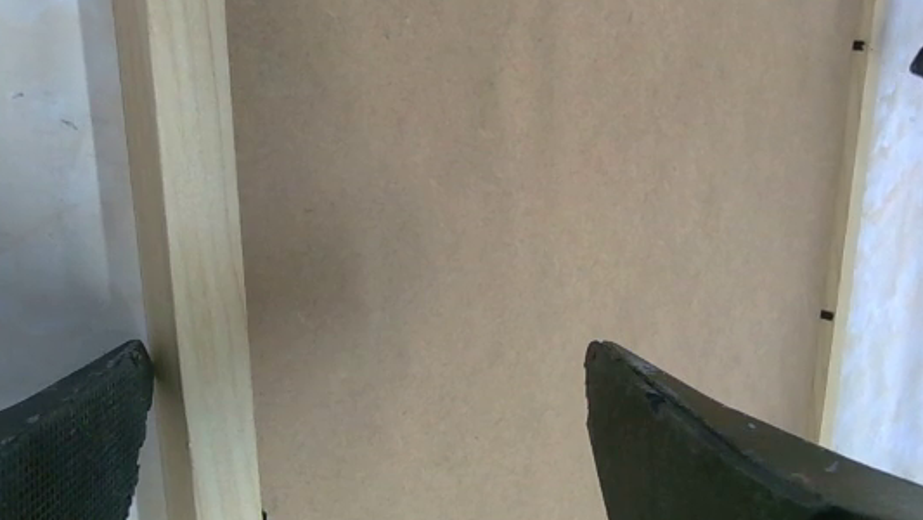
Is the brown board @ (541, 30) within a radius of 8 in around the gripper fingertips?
Yes

